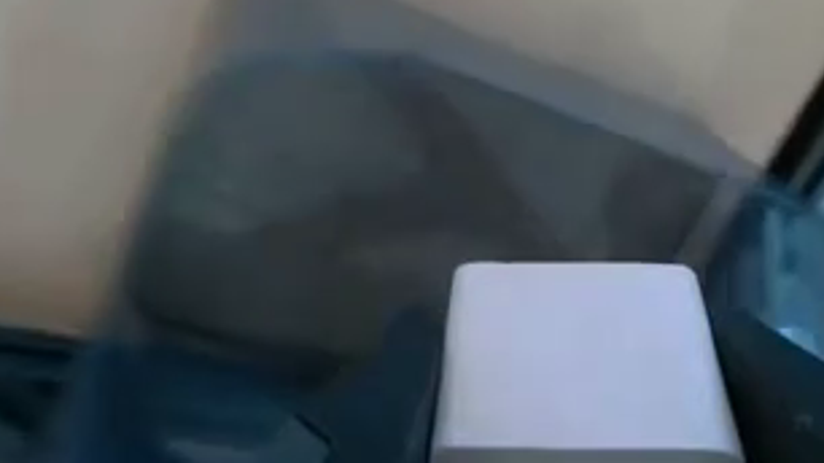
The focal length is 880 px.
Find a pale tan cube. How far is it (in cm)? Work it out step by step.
Position in the image: (582, 429)
Opposite edges: (432, 453), (741, 453)
Size in the image = 741 - 432 = 309 px
True size ≈ 2.7 cm
Depth = focal length × true size / size in the image = 880 × 2.7 / 309 = 7.7 cm
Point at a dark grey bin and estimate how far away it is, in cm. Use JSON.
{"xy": [413, 216], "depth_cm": 28.2}
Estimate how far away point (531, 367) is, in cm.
8.5
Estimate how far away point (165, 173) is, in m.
0.250
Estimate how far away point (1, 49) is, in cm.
21.9
